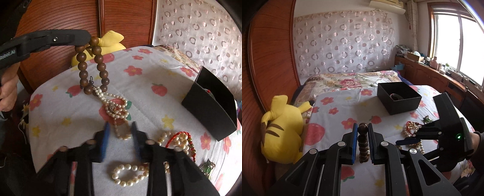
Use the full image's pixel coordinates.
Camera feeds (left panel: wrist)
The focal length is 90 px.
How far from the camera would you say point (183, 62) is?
0.841 m

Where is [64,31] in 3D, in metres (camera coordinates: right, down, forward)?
(-0.057, -0.072, 0.061)

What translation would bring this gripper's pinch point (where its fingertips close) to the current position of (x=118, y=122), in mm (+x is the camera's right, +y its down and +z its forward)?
(-3, -6, 6)

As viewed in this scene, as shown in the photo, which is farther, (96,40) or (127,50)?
(127,50)

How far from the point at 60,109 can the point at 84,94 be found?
0.182 ft

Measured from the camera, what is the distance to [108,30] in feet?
2.030

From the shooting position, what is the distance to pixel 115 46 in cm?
54.2

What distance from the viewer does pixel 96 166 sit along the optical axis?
0.095 meters

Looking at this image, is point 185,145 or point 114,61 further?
point 114,61

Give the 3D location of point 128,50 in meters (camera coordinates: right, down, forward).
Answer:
(0.030, -0.191, 0.307)

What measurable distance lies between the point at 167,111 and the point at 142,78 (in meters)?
0.093

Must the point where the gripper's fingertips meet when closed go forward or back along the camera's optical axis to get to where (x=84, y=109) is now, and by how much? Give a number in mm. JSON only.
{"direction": "forward", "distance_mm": 20}

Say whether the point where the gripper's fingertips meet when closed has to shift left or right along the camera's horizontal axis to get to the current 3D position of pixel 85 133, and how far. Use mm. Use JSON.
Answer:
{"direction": "left", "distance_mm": 51}

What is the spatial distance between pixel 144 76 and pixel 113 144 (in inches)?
6.28

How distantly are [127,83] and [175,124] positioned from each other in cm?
12.0

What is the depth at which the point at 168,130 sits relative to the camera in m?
0.126

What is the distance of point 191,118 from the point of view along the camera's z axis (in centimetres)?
13.6

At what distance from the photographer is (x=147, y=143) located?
3.05 inches

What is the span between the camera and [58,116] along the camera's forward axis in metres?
0.139

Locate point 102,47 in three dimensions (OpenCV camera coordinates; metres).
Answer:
(-0.120, -0.357, 0.531)

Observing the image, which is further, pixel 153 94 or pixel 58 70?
pixel 58 70

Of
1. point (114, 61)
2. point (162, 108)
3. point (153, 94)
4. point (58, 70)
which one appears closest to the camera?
point (162, 108)

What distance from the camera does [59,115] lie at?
0.461ft

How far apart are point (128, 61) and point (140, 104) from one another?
0.150 meters

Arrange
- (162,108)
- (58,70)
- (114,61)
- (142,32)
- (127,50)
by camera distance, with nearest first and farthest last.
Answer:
(162,108)
(114,61)
(127,50)
(58,70)
(142,32)

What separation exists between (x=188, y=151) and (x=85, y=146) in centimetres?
14.2

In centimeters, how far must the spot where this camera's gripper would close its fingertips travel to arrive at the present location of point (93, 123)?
4.3
